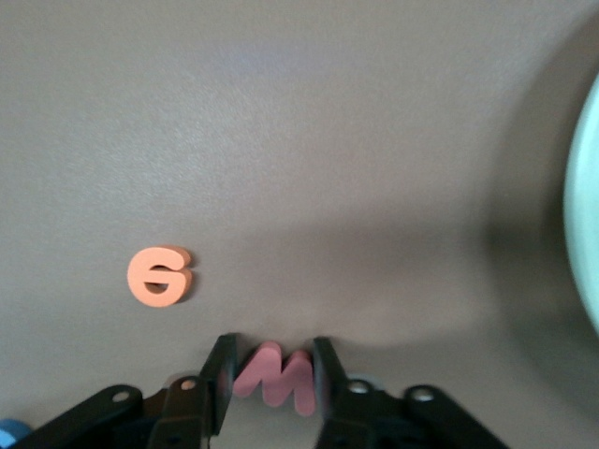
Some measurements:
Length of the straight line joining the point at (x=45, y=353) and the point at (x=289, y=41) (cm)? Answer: roughly 17.7 cm
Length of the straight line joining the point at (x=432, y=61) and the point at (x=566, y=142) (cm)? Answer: roughly 6.1 cm
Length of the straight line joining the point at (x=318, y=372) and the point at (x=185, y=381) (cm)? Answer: roughly 4.9 cm
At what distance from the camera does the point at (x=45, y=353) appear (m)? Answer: roughly 0.166 m
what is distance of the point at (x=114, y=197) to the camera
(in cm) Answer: roughly 15.8 cm
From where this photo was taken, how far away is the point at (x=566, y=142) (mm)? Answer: roughly 140 mm
